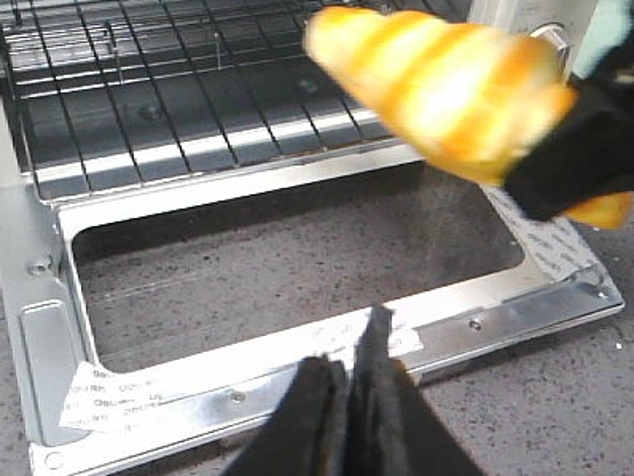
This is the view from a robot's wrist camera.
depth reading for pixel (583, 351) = 41 centimetres
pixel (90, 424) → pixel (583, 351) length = 25 centimetres
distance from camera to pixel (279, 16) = 55 centimetres
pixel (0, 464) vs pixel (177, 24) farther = pixel (177, 24)
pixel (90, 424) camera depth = 32 centimetres
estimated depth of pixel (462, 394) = 39 centimetres
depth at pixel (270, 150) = 44 centimetres
